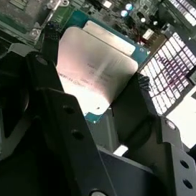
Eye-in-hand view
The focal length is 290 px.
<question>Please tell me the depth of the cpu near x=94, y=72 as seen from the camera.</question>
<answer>Around 14.4 centimeters</answer>
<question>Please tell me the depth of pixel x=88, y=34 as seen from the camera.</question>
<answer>Around 13.6 centimeters</answer>
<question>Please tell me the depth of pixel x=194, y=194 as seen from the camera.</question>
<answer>Around 8.5 centimeters</answer>
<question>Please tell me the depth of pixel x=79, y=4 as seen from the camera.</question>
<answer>Around 33.3 centimeters</answer>
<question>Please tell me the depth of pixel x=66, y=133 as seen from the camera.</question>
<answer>Around 7.6 centimeters</answer>
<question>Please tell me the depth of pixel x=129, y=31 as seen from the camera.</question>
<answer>Around 35.4 centimeters</answer>
